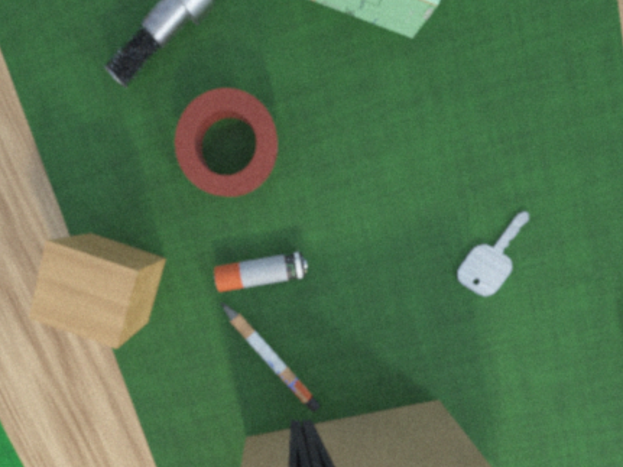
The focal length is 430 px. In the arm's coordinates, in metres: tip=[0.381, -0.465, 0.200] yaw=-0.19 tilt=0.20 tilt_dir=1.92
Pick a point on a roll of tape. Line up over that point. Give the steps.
Roll of tape: pixel (200, 125)
Where the gripper would land: (294, 338)
Gap right in the picture ≈ -0.048 m
Gap up in the picture ≈ 0.119 m
Picture right, in the arm's axes = (cos(yaw), sin(yaw)) = (cos(-0.19), sin(-0.19)) = (0.982, -0.189)
Picture up, in the arm's axes = (-sin(yaw), cos(yaw)) = (0.189, 0.982)
Move = gap right × picture right + gap up × picture up = -0.048 × (0.982, -0.189) + 0.119 × (0.189, 0.982) = (-0.025, 0.126) m
Target = tip + move = (0.381, -0.465) + (-0.025, 0.126) = (0.356, -0.339) m
Length of the move = √((-0.025)² + 0.126²) = 0.128 m
Already lined up (within 0.02 m)? 0.128 ≥ 0.02, so no
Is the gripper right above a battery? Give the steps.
Battery: pixel (260, 271)
Where the gripper would land: (294, 338)
Gap right in the picture ≈ -0.018 m
Gap up in the picture ≈ 0.042 m
Picture right, in the arm's axes = (cos(yaw), sin(yaw)) = (cos(-0.19), sin(-0.19)) = (0.982, -0.189)
Picture up, in the arm's axes = (-sin(yaw), cos(yaw)) = (0.189, 0.982)
Move = gap right × picture right + gap up × picture up = -0.018 × (0.982, -0.189) + 0.042 × (0.189, 0.982) = (-0.010, 0.045) m
Target = tip + move = (0.381, -0.465) + (-0.010, 0.045) = (0.371, -0.420) m
Length of the move = √((-0.010)² + 0.045²) = 0.046 m
Lined up (within 0.02 m)? 0.046 ≥ 0.02, so no
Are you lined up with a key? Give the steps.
Key: pixel (489, 262)
Where the gripper would land: (294, 338)
Gap right in the picture ≈ 0.106 m
Gap up in the picture ≈ 0.045 m
Picture right, in the arm's axes = (cos(yaw), sin(yaw)) = (cos(-0.19), sin(-0.19)) = (0.982, -0.189)
Picture up, in the arm's axes = (-sin(yaw), cos(yaw)) = (0.189, 0.982)
Move = gap right × picture right + gap up × picture up = 0.106 × (0.982, -0.189) + 0.045 × (0.189, 0.982) = (0.113, 0.024) m
Target = tip + move = (0.381, -0.465) + (0.113, 0.024) = (0.494, -0.441) m
Length of the move = √(0.113² + 0.024²) = 0.116 m
Lined up (within 0.02 m)? 0.116 ≥ 0.02, so no
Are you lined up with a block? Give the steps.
Block: pixel (96, 288)
Where the gripper would land: (294, 338)
Gap right in the picture ≈ -0.097 m
Gap up in the picture ≈ 0.040 m
Picture right, in the arm's axes = (cos(yaw), sin(yaw)) = (cos(-0.19), sin(-0.19)) = (0.982, -0.189)
Picture up, in the arm's axes = (-sin(yaw), cos(yaw)) = (0.189, 0.982)
Move = gap right × picture right + gap up × picture up = -0.097 × (0.982, -0.189) + 0.040 × (0.189, 0.982) = (-0.088, 0.058) m
Target = tip + move = (0.381, -0.465) + (-0.088, 0.058) = (0.293, -0.407) m
Length of the move = √((-0.088)² + 0.058²) = 0.105 m
Lined up (within 0.02 m)? 0.105 ≥ 0.02, so no
